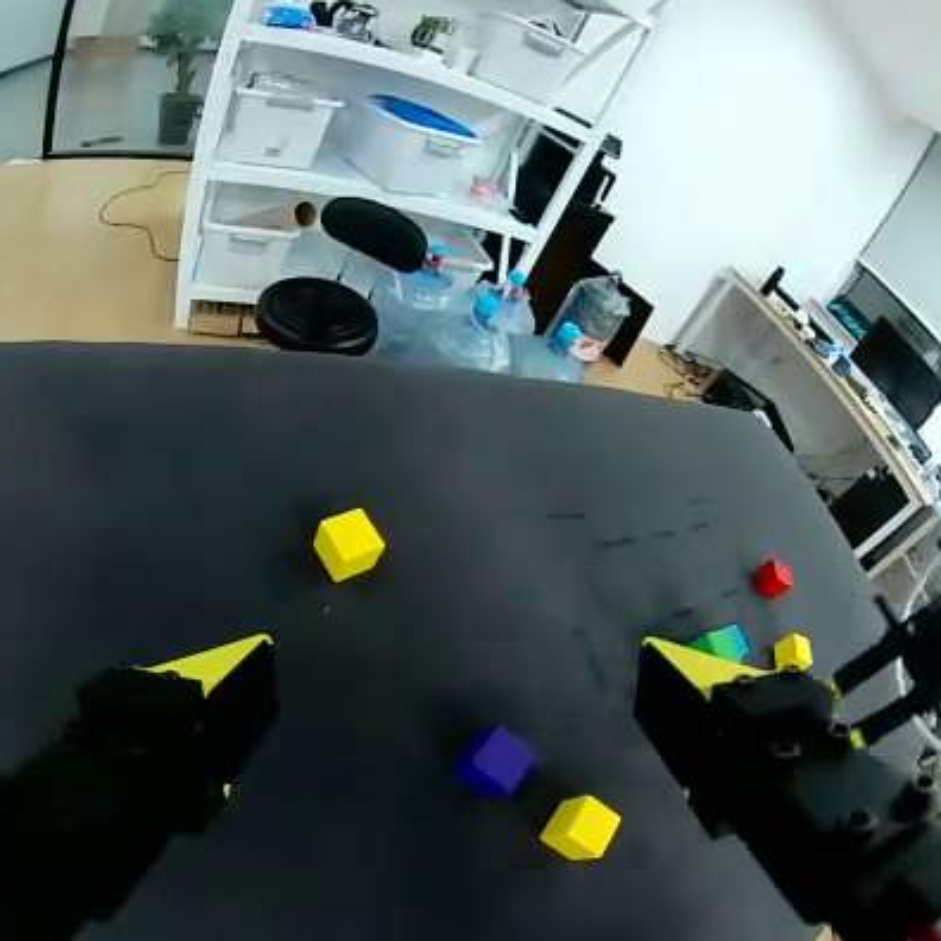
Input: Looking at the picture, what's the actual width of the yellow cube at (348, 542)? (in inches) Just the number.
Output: 1.6
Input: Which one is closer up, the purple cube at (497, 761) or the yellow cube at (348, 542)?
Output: purple cube
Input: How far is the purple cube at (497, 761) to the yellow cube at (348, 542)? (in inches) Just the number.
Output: 6.0
